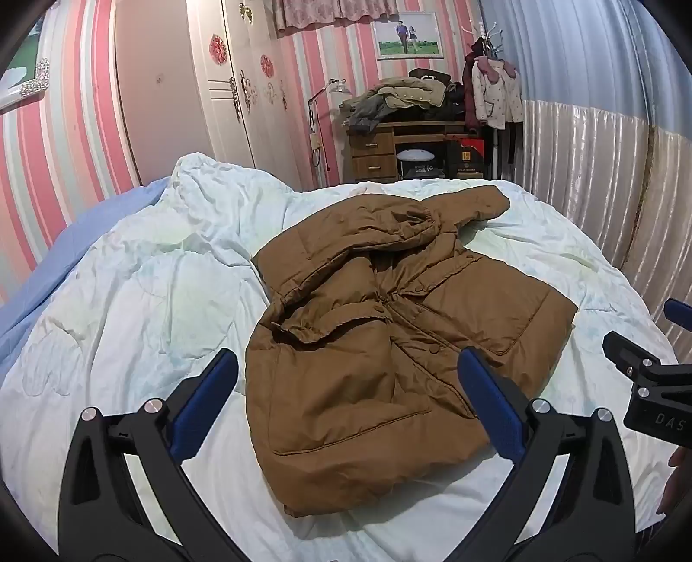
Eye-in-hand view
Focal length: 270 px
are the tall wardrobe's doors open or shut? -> the wardrobe doors look shut.
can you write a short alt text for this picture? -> a robot gripper with blue pads reaches over a brown padded jacket lying on a bed in a room with striped walls.
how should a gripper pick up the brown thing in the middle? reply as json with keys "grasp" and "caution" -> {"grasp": "pinch a thick fold of the fabric near the middle and lift slowly", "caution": "it's soft and floppy, so avoid grabbing the bedding underneath along with it"}
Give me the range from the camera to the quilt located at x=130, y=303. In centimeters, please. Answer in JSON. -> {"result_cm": 50.4}
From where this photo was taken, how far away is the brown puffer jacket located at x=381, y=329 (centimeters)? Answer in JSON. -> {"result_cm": 38.3}
